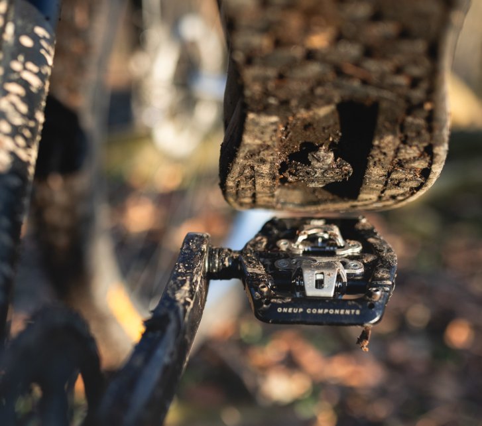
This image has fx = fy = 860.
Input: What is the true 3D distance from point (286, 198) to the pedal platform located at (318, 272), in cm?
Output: Point (286, 198) and the pedal platform located at (318, 272) are 6.2 cm apart.
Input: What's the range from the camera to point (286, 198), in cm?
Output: The distance from the camera to point (286, 198) is 52.7 cm.
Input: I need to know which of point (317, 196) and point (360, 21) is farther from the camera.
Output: Of point (317, 196) and point (360, 21), the more distant from the viewpoint is point (317, 196).
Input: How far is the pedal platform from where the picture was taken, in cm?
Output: Seen from the camera, the pedal platform lies at a depth of 48.5 cm.
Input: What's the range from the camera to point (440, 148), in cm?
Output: The camera is separated from point (440, 148) by 46.6 cm.
